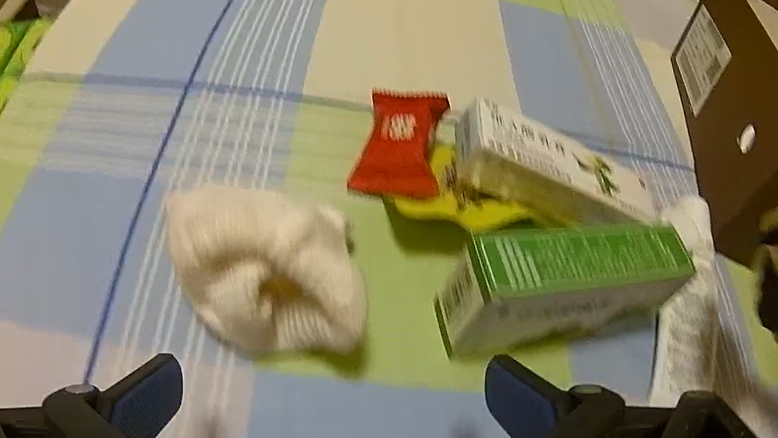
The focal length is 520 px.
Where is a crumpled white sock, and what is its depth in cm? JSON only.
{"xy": [265, 266], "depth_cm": 18.5}
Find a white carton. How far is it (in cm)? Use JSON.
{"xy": [545, 163], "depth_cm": 24.3}
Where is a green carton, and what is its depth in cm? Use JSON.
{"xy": [558, 286], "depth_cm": 18.8}
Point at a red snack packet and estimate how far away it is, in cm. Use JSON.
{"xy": [401, 143], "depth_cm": 27.1}
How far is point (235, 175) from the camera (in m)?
0.27
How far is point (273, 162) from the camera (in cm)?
28.2
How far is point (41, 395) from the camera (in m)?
0.19
